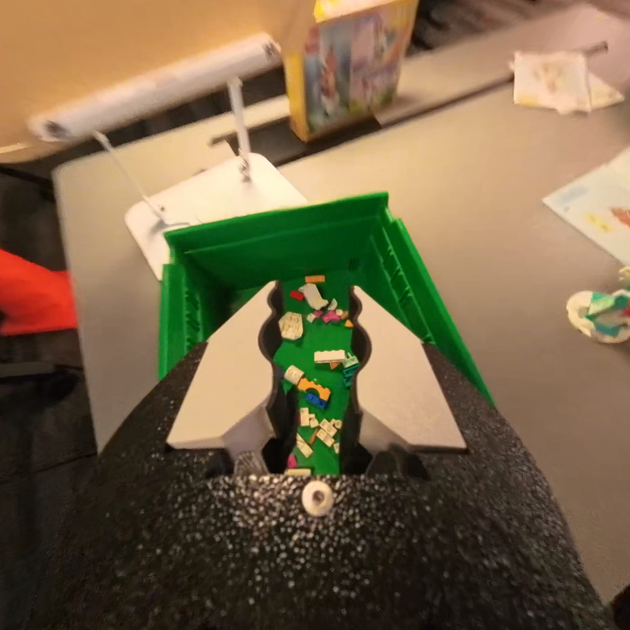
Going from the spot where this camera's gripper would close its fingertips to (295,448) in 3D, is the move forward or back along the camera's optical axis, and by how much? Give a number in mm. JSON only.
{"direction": "forward", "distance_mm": 98}

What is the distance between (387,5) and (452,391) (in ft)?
1.69

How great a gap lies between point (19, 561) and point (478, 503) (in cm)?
136.7

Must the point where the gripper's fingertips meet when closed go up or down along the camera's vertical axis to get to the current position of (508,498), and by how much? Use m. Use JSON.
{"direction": "down", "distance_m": 0.052}

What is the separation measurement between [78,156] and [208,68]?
194.5 cm

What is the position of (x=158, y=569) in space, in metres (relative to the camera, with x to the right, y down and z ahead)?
(-0.024, 0.040, 0.041)

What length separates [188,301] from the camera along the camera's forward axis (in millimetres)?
241

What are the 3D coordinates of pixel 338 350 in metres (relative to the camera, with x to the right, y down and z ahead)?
(0.025, 0.038, 0.278)

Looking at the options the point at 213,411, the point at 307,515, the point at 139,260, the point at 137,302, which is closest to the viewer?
the point at 307,515

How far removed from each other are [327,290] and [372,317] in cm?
21.8

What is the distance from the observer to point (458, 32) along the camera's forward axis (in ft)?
7.09

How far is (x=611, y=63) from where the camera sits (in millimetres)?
528

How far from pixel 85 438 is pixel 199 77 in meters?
1.18

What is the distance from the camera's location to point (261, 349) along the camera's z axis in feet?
0.30

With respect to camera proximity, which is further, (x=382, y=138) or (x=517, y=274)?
(x=382, y=138)

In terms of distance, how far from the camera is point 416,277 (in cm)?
22.3

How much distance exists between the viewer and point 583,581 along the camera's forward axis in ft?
0.14

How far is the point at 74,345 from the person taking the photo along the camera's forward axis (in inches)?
42.40

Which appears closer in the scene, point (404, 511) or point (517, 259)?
point (404, 511)

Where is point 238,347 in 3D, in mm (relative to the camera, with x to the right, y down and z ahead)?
(-26, 11, 91)

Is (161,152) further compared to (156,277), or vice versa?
(161,152)

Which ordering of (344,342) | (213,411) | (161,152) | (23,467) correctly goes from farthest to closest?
(23,467) > (161,152) > (344,342) > (213,411)

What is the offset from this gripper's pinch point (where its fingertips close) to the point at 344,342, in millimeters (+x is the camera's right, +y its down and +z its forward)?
(32, 45, 140)

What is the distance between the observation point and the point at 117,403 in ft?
0.89

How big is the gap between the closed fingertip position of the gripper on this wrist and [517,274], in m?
0.31

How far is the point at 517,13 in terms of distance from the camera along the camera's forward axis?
227.9 cm

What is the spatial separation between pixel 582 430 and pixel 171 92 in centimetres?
48.6
